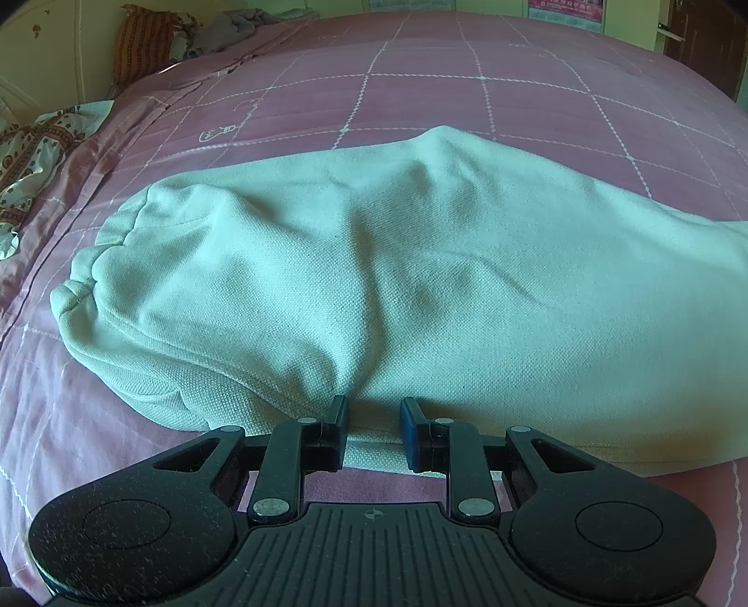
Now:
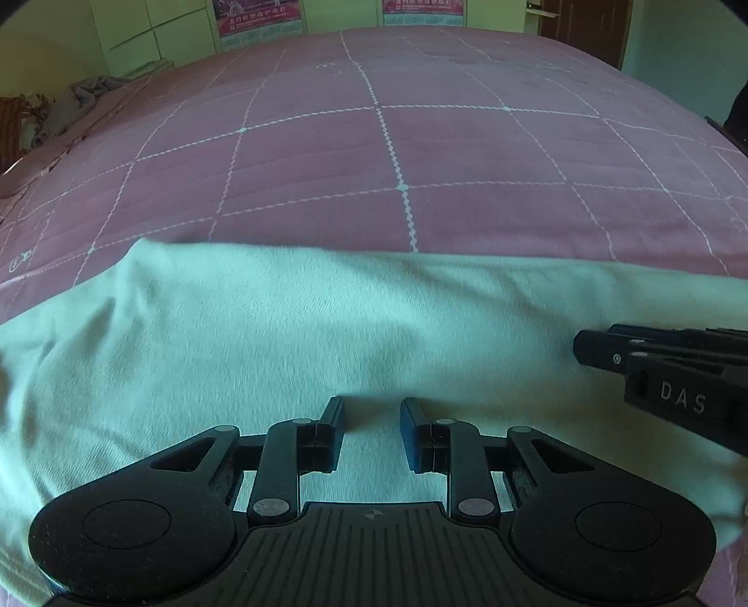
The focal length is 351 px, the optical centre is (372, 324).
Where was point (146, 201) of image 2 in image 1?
[400, 106]
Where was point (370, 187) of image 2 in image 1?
[610, 151]
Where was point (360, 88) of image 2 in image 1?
[564, 73]
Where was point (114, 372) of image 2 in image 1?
[452, 214]
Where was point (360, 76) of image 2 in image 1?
[558, 64]
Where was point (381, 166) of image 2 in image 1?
[611, 139]
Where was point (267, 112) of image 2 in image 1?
[494, 70]
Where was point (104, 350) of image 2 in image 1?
[430, 196]
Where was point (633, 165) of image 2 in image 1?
out of view
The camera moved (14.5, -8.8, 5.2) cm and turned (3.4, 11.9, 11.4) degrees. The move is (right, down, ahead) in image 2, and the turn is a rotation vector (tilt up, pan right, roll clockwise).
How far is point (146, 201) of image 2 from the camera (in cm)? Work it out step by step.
In image 1: (400, 106)
Lens distortion: too large to triangulate
Depth ≈ 28.5 cm
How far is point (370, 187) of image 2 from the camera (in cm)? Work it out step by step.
In image 1: (610, 151)
Lens distortion: too large to triangulate
Depth ≈ 25.9 cm
